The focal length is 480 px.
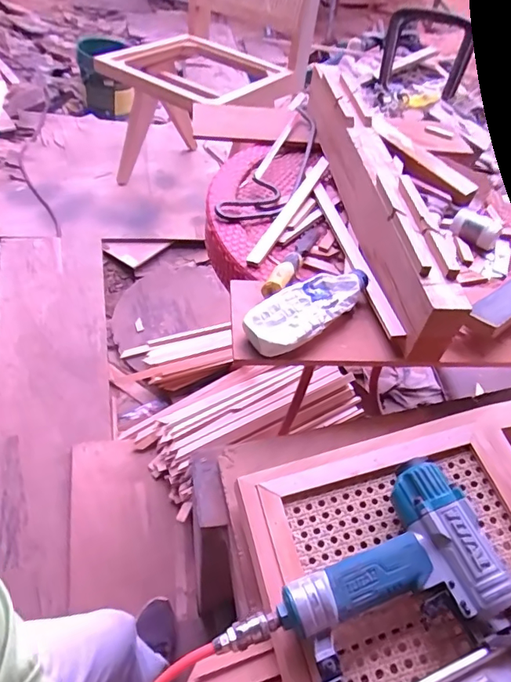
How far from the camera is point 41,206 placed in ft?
5.795

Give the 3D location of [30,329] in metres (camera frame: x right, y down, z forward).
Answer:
(-0.681, -0.034, 1.452)

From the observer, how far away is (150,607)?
45.35 inches

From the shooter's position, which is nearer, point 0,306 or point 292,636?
point 292,636

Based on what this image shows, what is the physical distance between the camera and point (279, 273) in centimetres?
66.8

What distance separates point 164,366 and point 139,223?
66.4cm

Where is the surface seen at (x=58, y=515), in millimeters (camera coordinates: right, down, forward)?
(-500, 442, 1218)

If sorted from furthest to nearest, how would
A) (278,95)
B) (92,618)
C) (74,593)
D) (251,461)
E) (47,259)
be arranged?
(278,95)
(47,259)
(74,593)
(92,618)
(251,461)

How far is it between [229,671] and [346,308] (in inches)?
17.17

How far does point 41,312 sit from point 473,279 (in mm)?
1239

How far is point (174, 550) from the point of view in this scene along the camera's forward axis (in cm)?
120.6

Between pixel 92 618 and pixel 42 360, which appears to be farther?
pixel 42 360

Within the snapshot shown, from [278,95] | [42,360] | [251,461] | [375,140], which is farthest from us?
[278,95]

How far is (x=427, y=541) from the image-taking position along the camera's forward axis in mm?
456

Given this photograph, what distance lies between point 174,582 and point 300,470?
81.4 centimetres

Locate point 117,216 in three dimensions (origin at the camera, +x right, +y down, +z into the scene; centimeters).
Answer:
(-51.4, -46.4, 179.4)

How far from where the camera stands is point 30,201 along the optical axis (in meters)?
1.778

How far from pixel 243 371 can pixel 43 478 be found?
1.977 ft

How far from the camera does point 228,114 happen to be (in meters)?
1.128

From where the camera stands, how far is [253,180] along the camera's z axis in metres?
0.915

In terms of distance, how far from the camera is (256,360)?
2.012 ft

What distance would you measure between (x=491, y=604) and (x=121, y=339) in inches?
51.03

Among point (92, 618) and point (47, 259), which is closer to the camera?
point (92, 618)
